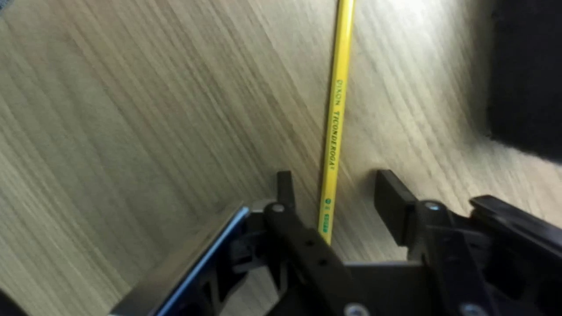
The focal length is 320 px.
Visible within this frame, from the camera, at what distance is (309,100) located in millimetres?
169

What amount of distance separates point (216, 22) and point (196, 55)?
0.02 metres

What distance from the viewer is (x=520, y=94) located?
0.454 feet

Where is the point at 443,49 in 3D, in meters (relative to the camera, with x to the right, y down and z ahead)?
(0.080, -0.054, 0.158)

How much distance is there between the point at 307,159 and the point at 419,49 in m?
0.08

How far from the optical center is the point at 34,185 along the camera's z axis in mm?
192

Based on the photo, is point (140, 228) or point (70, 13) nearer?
point (70, 13)

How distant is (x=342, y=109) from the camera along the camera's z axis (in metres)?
0.17

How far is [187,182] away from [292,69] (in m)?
0.09

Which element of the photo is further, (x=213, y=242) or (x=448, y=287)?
(x=213, y=242)

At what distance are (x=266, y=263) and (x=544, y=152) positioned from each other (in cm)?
11.8

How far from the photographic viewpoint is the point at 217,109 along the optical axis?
17.3 cm

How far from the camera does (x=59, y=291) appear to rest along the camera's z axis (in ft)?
0.69

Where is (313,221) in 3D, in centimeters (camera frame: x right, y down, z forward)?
(1.9, 3.6, 18.8)

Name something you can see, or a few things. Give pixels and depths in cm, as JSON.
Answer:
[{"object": "dark block", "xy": [527, 79], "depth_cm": 13.4}]

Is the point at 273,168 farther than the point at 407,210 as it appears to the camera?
Yes

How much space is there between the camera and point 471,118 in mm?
166

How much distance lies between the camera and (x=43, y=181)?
0.627 feet
